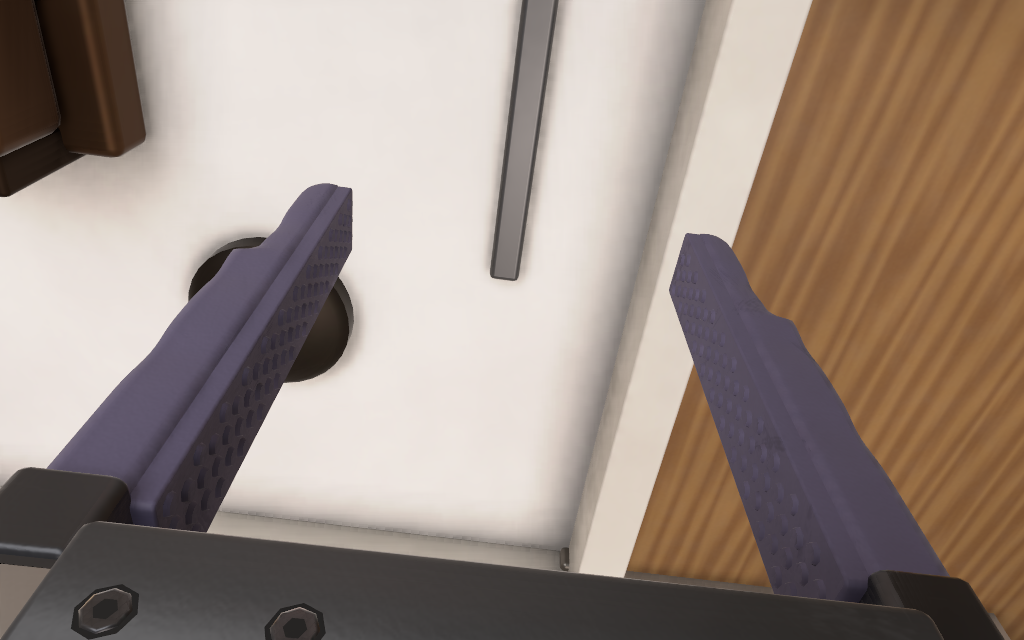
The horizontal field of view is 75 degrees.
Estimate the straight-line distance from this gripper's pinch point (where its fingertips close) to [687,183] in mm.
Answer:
150

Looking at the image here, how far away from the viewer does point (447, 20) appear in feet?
0.990

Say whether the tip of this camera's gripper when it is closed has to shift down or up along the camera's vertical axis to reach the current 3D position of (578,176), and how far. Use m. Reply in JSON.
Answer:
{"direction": "up", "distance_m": 0.052}

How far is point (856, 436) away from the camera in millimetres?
104

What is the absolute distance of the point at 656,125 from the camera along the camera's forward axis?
32.2 cm

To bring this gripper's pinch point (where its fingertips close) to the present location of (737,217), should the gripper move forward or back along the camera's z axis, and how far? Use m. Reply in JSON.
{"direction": "forward", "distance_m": 0.130}

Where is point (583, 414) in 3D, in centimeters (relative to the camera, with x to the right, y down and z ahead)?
(4.5, 5.9, 41.7)

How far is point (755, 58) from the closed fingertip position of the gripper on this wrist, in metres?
0.158

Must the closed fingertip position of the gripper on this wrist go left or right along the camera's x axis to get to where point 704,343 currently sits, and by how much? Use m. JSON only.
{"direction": "right", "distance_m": 0.039}

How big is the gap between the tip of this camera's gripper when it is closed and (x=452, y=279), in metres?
0.207

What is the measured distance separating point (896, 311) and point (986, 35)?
46.4 cm

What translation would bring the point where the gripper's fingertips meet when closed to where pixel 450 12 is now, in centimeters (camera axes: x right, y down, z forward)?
(-2.9, -11.8, 13.3)

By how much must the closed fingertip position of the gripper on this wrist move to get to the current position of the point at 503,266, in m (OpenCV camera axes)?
(-0.006, -0.009, 0.189)

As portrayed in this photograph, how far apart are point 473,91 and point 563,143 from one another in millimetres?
50

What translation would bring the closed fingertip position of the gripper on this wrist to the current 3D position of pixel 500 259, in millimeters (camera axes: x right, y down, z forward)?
(-7, -12, 187)

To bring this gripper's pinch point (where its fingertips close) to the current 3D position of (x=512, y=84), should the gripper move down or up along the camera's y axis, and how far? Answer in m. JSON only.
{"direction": "up", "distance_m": 0.089}

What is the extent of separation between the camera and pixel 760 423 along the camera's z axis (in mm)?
108

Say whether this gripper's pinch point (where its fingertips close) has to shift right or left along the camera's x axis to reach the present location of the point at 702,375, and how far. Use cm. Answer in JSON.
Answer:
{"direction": "right", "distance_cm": 3.8}

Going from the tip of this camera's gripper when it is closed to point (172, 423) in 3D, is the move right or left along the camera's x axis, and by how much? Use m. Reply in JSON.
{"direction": "left", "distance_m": 0.045}

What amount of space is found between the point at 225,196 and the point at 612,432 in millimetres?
244
